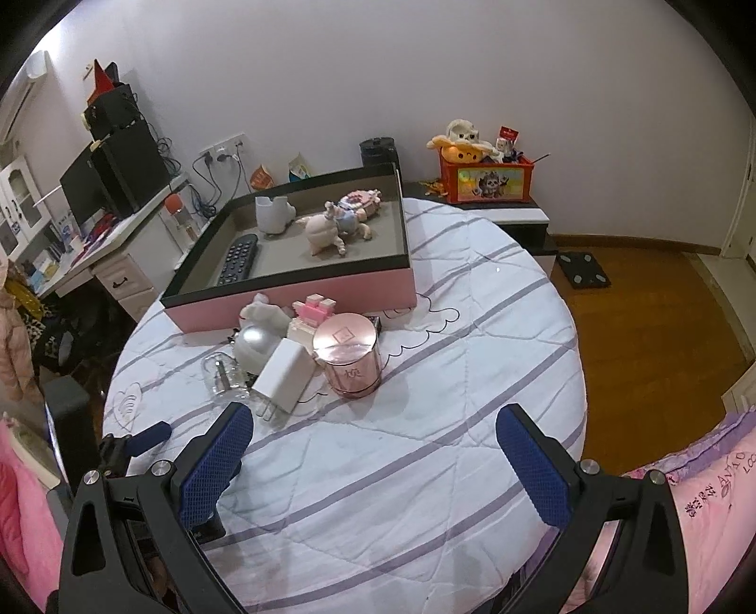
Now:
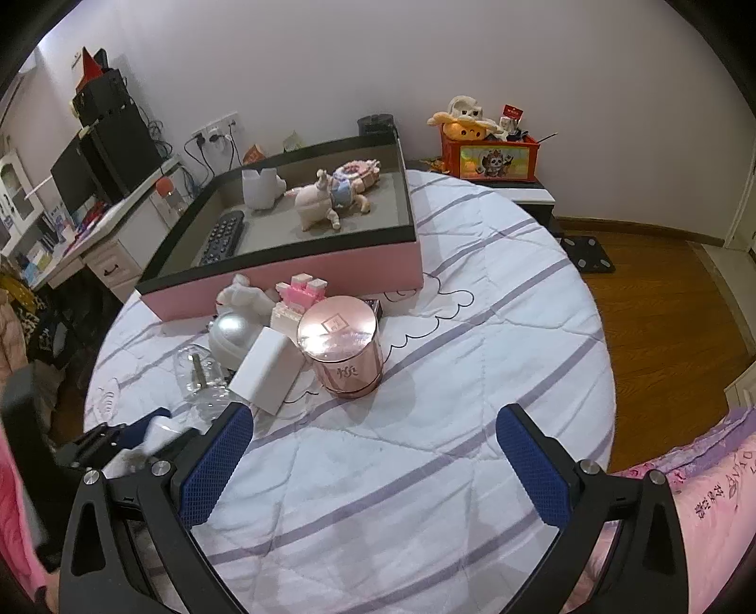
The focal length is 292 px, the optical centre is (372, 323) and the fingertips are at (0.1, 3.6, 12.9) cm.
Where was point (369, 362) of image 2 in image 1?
[370, 366]
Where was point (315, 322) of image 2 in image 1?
[327, 334]
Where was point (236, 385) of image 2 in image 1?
[259, 387]
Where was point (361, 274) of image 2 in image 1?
[364, 295]
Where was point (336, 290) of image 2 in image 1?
[343, 308]
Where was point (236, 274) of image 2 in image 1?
[256, 293]
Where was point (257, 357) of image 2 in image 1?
[276, 364]
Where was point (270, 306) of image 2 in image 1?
[287, 321]
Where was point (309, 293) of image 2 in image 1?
[321, 310]
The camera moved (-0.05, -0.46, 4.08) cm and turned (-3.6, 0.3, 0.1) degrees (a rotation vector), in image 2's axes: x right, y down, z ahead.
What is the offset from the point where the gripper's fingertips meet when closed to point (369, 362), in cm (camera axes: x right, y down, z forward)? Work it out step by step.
Match in image 1: (370, 366)
Lens distortion: small
Without the rotation = (370, 366) rotated by (3.6, -0.3, -0.1) degrees = (369, 347)
Disparity in y = 347 - 362 = -15 px
Pixels from centre = 347 - 323 = 24 px
Depth = (focal length * move down - pixels from centre * move ahead) / disparity = (292 * (-0.46) - 24 * 4.08) / (-15) = (-134.32 - 97.92) / (-15) = -232.24 / (-15) = 15.5 cm
Right of the camera = (x - centre x) * depth / focal length = (369 - 372) * 15.5 / 292 = -0.2 cm
Down from the camera = (y - centre y) * depth / focal length = (362 - 323) * 15.5 / 292 = 2.1 cm
Offset = (right, down, depth) - fingertips = (-0.2, 2.1, 15.5) - (0.1, 3.6, 12.9) = (-0.3, -1.5, 2.6) cm
Between the fingers? no
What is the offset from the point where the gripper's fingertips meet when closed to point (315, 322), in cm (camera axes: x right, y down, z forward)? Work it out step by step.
Match in image 1: (327, 334)
Lens distortion: too large to triangulate
Estimated depth ~ 16.2 cm
Right of the camera = (x - centre x) * depth / focal length = (315 - 372) * 16.2 / 292 = -3.2 cm
Down from the camera = (y - centre y) * depth / focal length = (322 - 323) * 16.2 / 292 = -0.1 cm
Offset = (right, down, depth) - fingertips = (-3.2, -0.1, 16.2) - (0.1, 3.6, 12.9) = (-3.3, -3.7, 3.3) cm
Between the fingers? no
